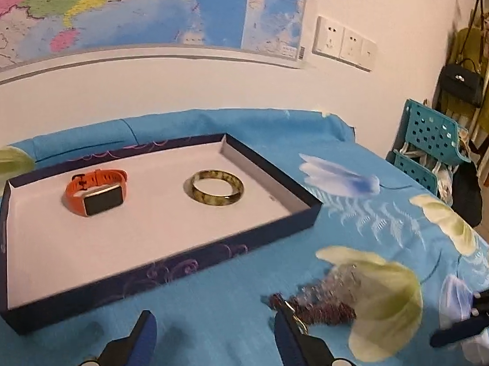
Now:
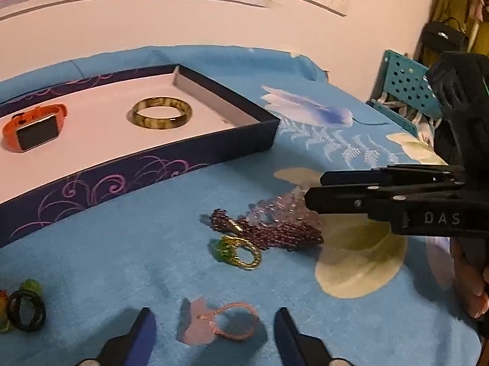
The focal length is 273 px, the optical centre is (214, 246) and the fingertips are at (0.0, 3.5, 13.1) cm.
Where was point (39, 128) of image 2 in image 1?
[105, 196]
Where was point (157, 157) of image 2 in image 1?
[226, 245]
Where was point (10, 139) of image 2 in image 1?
[74, 201]
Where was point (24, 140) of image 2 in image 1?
[90, 206]
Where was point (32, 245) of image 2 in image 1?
[114, 315]
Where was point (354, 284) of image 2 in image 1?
[378, 349]
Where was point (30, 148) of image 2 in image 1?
[95, 213]
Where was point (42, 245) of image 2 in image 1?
[125, 316]
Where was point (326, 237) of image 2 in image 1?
[358, 312]
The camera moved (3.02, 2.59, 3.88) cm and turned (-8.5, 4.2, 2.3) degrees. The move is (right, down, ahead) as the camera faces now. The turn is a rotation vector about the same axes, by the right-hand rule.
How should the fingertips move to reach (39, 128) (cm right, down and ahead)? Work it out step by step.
In image 1: (105, 196)
Lens distortion: too large to triangulate
Depth ≈ 18.6 cm
Right of the camera ≈ -15.4 cm
Down from the camera ≈ -10.4 cm
Offset = (right, down, depth) − fingertips = (-15.4, -10.4, 18.6) − (0.0, 3.5, 13.1) = (-15.4, -13.9, 5.5) cm
Would closing now pinch that exact spot? no
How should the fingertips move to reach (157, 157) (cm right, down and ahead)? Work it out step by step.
In image 1: (226, 245)
Lens distortion: too large to triangulate
Depth ≈ 17.0 cm
Right of the camera ≈ -3.7 cm
Down from the camera ≈ -5.8 cm
Offset = (right, down, depth) − fingertips = (-3.7, -5.8, 17.0) − (0.0, 3.5, 13.1) = (-3.7, -9.3, 3.9) cm
Would closing now pinch that exact spot? no
